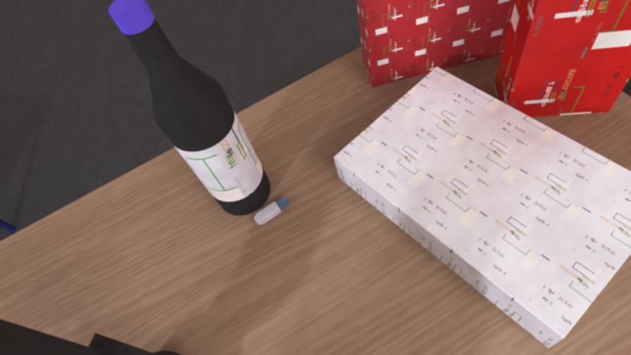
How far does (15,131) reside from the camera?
1.983 meters

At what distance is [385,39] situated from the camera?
22.76 inches

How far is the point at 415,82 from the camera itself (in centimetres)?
64.1

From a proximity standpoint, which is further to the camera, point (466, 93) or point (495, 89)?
point (495, 89)

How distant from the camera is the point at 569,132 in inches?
21.68

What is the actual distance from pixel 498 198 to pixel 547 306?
0.119m

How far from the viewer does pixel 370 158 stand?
523mm

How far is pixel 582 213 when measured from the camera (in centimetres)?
44.2

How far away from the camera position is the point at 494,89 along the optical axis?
1.997 feet

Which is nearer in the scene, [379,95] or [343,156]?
[343,156]

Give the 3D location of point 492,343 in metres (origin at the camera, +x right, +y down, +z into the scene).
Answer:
(0.183, 0.171, 0.438)

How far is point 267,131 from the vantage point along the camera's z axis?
641mm

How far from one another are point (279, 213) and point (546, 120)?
376 mm

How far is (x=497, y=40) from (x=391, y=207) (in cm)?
31.3

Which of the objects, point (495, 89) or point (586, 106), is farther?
point (495, 89)

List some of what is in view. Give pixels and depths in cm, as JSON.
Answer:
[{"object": "plug", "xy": [271, 210], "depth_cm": 55.3}, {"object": "box", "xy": [496, 199], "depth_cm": 46.6}, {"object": "bottle", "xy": [195, 114], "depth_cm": 41.0}]

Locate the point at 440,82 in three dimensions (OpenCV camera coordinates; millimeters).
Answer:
(167, -128, 568)

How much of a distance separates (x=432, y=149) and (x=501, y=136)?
8.2 cm
